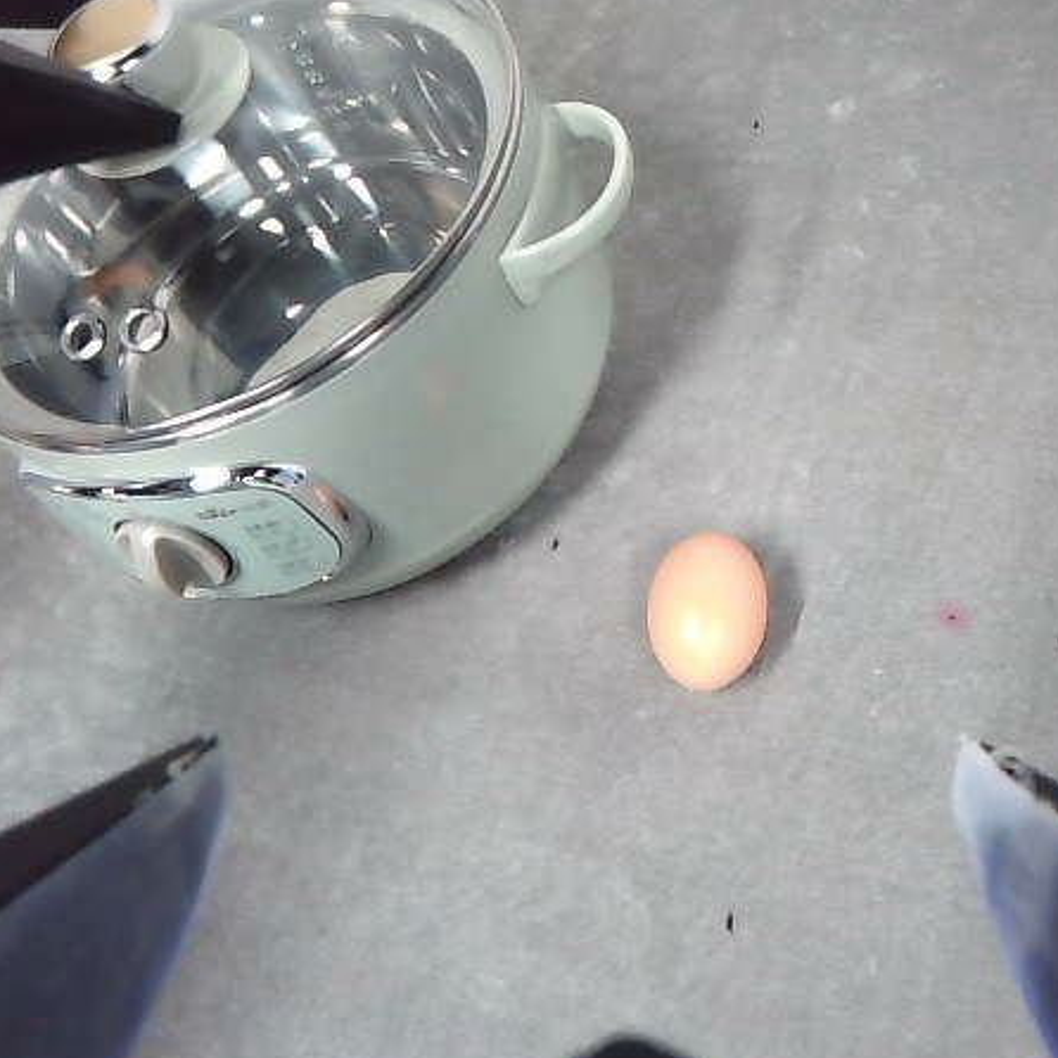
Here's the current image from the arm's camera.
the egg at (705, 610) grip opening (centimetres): 4.3
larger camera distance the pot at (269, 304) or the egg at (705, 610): pot
